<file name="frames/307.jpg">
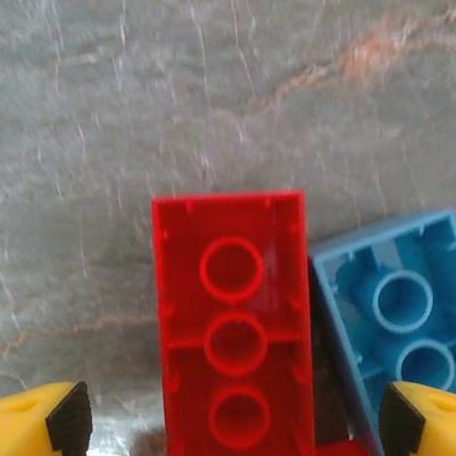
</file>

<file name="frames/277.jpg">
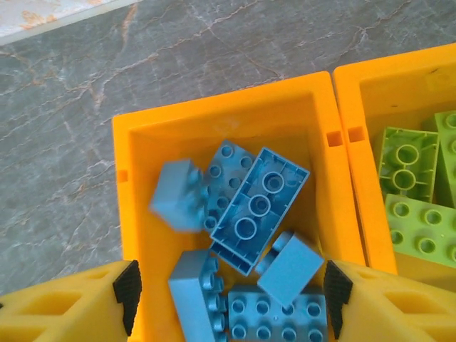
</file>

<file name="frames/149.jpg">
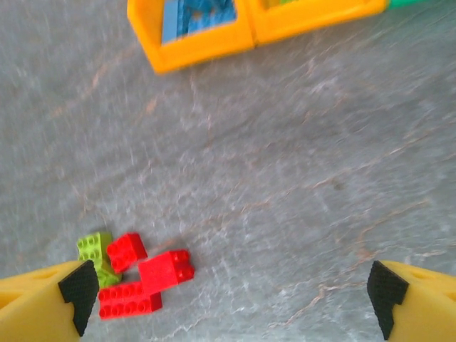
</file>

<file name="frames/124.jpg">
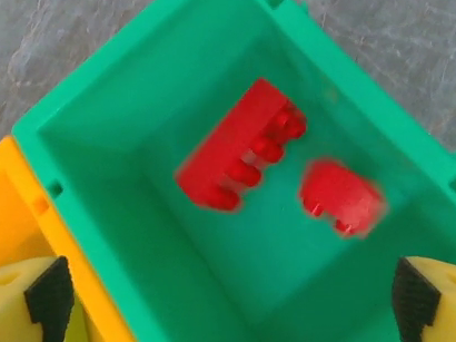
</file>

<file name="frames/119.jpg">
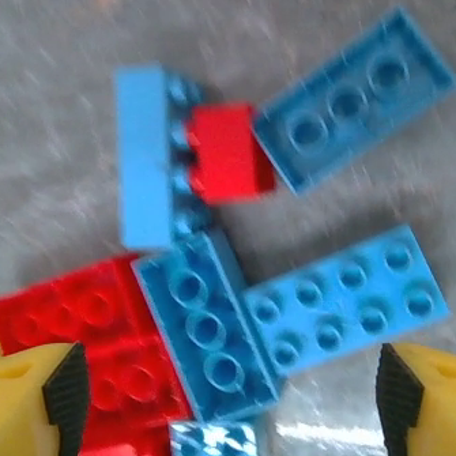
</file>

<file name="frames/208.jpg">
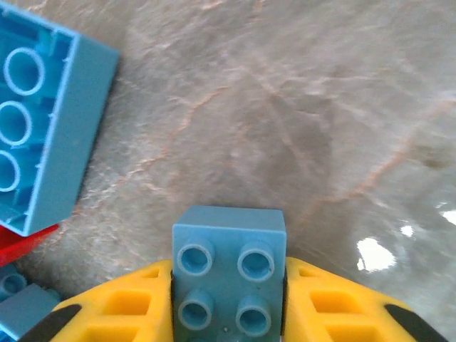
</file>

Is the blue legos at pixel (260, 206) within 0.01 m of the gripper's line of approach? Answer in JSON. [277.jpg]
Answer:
{"estimate": false}
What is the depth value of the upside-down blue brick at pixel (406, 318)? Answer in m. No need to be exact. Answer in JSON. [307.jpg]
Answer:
{"estimate_m": 0.10}
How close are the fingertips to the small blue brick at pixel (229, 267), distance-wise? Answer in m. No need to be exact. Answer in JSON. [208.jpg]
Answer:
{"estimate_m": 0.02}
